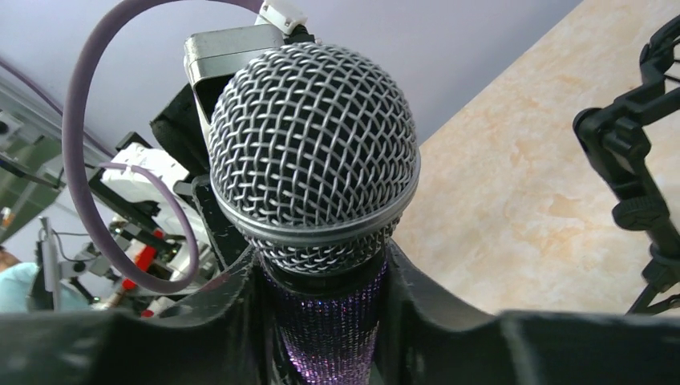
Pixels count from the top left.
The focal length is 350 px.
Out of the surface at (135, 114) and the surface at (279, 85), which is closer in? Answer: the surface at (279, 85)
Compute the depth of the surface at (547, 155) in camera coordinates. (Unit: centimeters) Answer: 43.1 cm
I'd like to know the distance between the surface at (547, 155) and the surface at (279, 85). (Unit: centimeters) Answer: 44.8 cm
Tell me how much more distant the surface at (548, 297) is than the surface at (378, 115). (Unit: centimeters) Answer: 25.0 cm
